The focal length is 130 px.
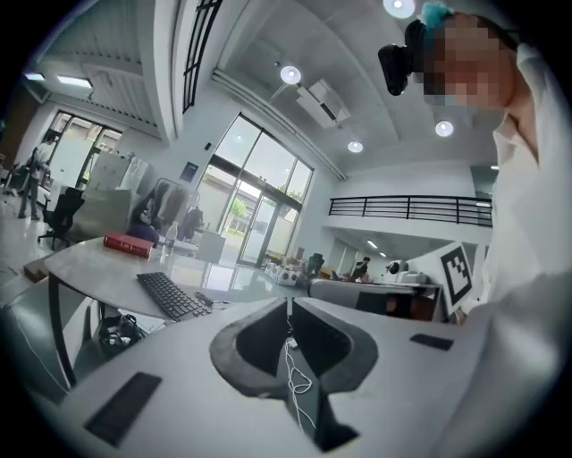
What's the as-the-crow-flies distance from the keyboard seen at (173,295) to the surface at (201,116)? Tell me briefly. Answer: 4.25 m or so.
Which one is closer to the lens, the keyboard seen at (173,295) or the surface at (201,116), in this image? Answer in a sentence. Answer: Pretty sure it's the keyboard seen at (173,295).
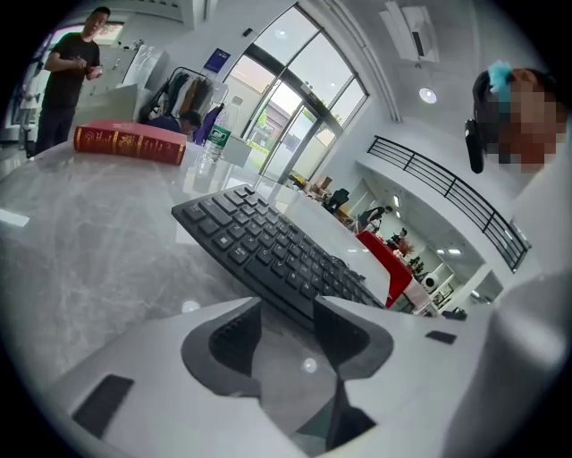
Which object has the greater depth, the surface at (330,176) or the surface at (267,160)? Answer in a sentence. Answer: The surface at (330,176) is deeper.
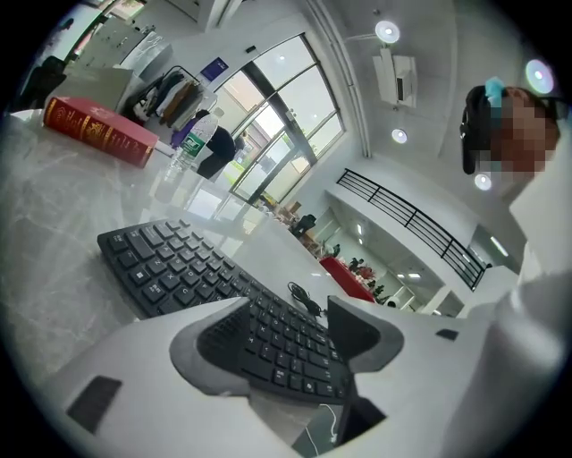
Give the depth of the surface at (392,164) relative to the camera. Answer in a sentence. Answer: The depth is 3.47 m.
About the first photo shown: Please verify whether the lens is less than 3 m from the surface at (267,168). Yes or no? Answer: No
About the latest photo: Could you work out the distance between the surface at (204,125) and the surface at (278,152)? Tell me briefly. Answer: About 3.36 m.
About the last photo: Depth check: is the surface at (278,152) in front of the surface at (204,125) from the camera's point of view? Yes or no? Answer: No
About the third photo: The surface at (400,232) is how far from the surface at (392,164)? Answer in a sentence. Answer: I'd say 2.24 m.
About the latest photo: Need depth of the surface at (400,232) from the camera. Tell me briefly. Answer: About 3.13 m.
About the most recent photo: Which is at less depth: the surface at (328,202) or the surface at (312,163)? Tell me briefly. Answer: the surface at (312,163)
